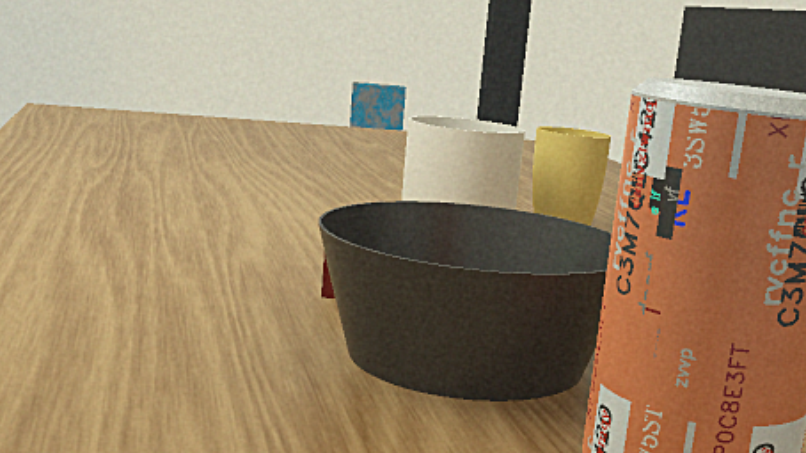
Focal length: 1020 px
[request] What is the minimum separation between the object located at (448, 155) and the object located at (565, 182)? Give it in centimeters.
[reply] 3.3 cm
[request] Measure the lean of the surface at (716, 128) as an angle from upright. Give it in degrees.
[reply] 0 deg
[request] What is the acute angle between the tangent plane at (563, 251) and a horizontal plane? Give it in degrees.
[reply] 74 deg
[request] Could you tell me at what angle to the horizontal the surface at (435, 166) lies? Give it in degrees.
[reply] 90 deg
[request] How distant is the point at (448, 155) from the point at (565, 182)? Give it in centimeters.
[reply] 10.9 cm
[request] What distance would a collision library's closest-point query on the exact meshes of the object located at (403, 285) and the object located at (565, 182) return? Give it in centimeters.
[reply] 23.9 cm
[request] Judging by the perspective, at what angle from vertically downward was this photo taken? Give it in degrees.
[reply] 78 deg
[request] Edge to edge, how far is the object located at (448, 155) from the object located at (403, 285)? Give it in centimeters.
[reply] 16.1 cm
